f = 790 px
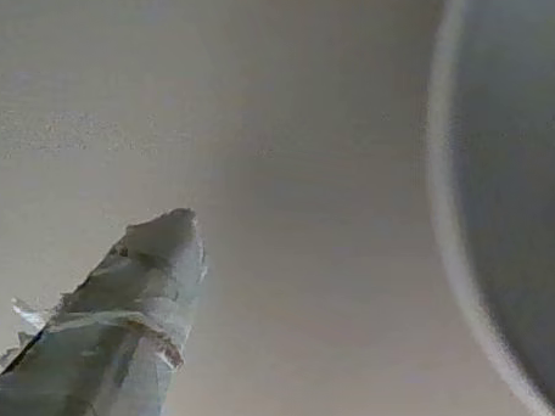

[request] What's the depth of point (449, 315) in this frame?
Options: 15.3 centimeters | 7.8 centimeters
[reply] 15.3 centimeters
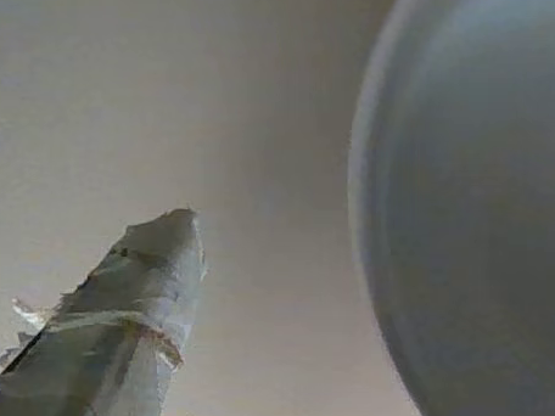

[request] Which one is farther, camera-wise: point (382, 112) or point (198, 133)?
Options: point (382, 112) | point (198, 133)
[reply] point (198, 133)
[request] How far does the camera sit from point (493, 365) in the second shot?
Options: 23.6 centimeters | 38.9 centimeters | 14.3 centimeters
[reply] 14.3 centimeters
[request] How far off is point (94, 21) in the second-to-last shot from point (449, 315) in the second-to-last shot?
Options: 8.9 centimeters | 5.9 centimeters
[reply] 8.9 centimeters
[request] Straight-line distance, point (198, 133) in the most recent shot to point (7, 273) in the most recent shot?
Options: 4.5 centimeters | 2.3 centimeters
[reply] 4.5 centimeters
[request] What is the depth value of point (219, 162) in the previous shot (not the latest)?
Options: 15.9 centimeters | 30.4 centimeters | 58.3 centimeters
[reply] 15.9 centimeters
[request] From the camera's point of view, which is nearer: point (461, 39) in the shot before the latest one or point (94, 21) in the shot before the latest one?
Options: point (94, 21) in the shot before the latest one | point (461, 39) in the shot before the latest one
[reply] point (461, 39) in the shot before the latest one
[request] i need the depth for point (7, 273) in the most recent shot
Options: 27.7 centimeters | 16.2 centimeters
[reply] 16.2 centimeters
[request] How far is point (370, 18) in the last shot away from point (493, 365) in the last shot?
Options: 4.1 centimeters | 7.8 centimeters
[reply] 7.8 centimeters
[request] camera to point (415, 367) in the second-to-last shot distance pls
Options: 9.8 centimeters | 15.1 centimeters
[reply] 15.1 centimeters
